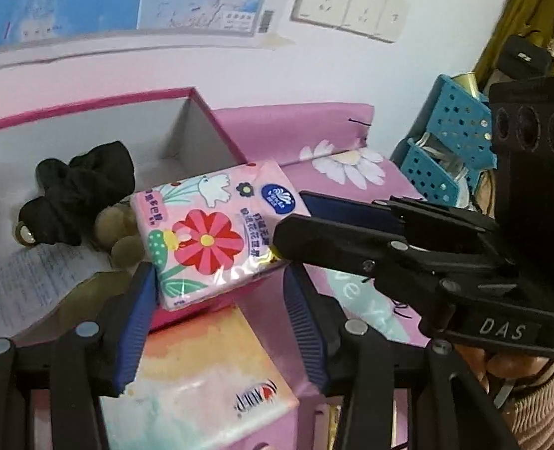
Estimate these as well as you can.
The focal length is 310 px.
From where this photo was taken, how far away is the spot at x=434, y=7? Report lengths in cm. Maybe 42 cm.
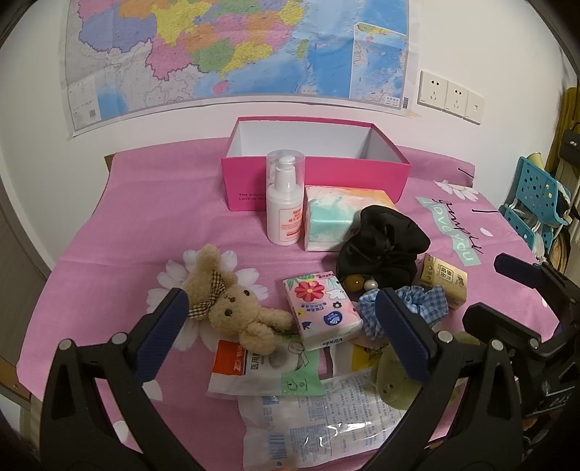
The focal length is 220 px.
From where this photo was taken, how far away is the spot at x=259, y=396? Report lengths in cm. Maybe 14 cm.
